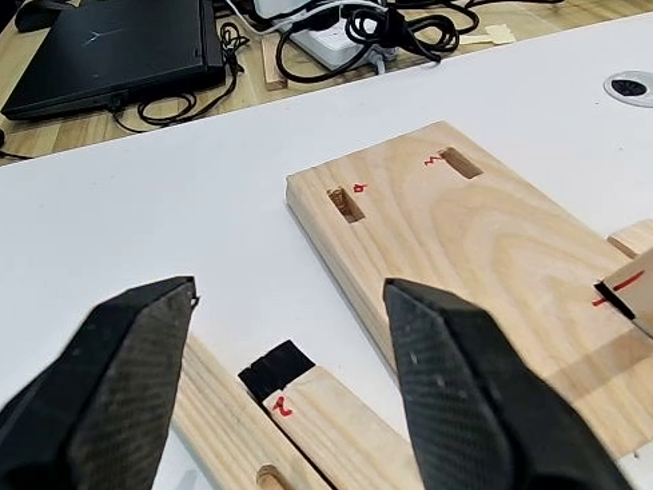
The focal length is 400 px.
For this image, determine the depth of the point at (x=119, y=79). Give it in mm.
Looks like 454 mm.
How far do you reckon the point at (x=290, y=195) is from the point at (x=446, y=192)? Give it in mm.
Roughly 109 mm in a straight line.
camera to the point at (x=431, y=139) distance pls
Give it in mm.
The point at (x=431, y=139) sits about 317 mm away.
